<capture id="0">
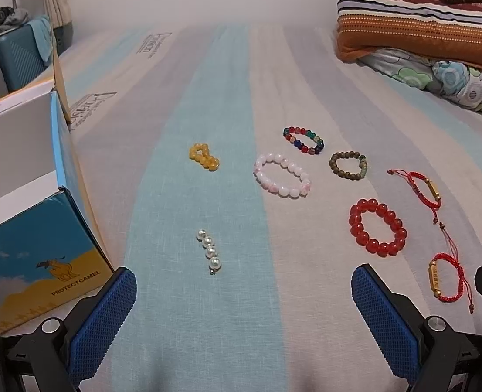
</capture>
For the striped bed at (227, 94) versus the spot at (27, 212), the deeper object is the striped bed at (227, 94).
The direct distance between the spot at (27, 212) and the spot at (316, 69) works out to 80.3 centimeters.
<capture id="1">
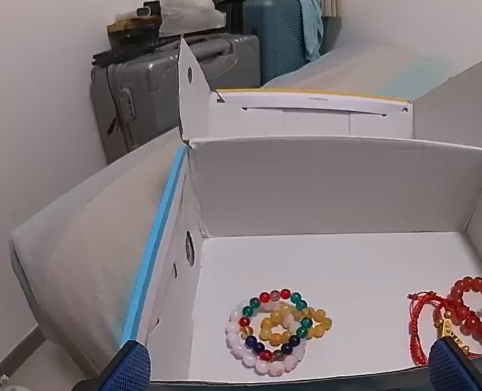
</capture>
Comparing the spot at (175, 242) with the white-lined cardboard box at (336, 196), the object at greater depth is the white-lined cardboard box at (336, 196).
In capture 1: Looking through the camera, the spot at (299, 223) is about 37.9 centimeters away.
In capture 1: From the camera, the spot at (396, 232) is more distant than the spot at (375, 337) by 11.1 centimeters.
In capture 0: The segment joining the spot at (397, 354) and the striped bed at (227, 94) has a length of 54.6 centimeters.
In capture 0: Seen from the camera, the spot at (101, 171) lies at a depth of 33.4 centimeters.
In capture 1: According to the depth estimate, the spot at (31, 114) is 76.3 centimeters from the camera.
